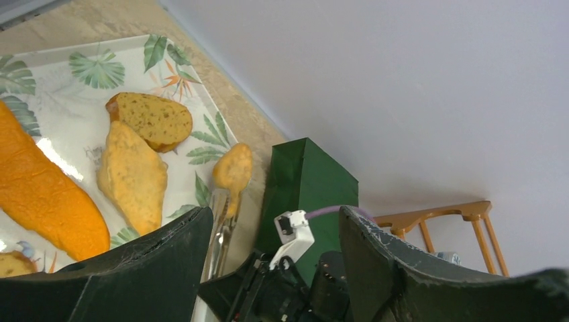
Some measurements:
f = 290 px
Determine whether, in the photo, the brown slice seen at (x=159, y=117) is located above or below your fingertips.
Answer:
above
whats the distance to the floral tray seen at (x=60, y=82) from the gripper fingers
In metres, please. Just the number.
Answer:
0.397
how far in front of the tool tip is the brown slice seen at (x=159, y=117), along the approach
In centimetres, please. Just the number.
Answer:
26.2
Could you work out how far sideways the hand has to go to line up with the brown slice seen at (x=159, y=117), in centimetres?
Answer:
18.9 left
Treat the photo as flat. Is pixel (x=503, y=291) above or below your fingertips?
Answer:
below
